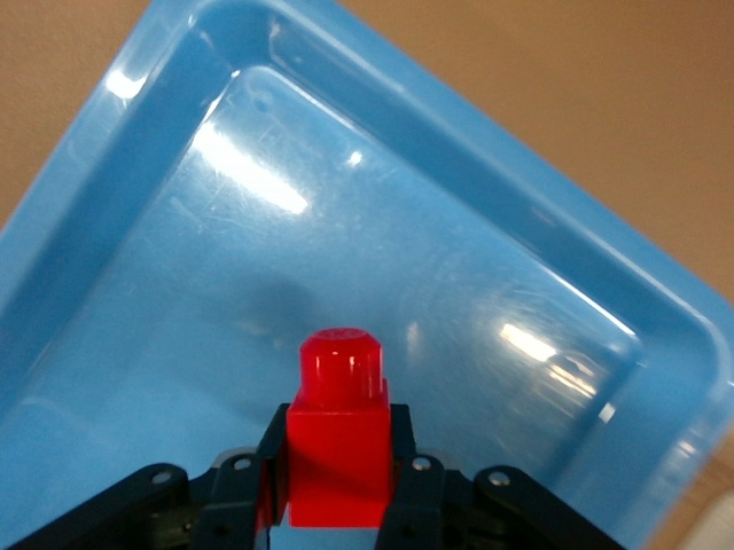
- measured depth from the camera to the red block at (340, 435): 13 cm
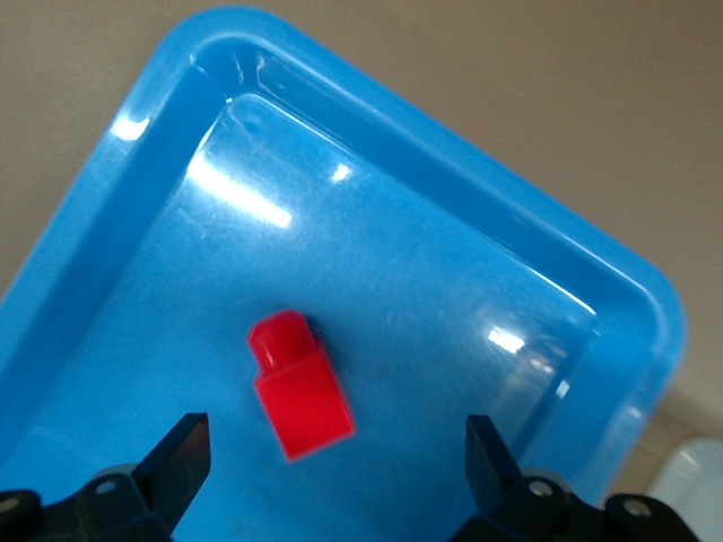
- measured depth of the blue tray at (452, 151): 18 cm
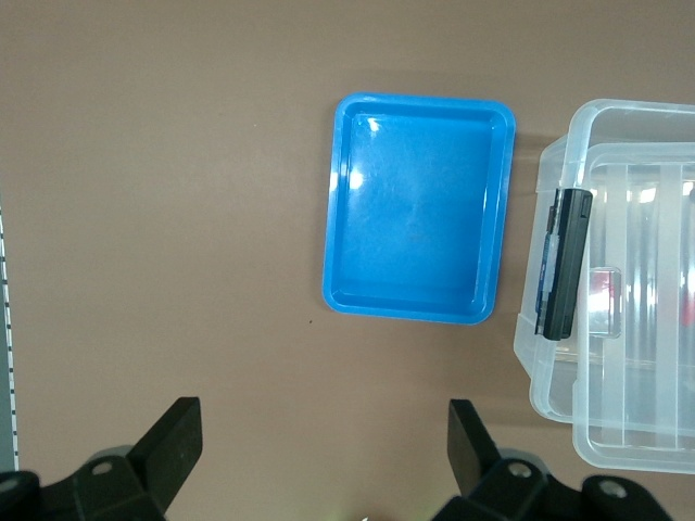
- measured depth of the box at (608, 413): 53 cm
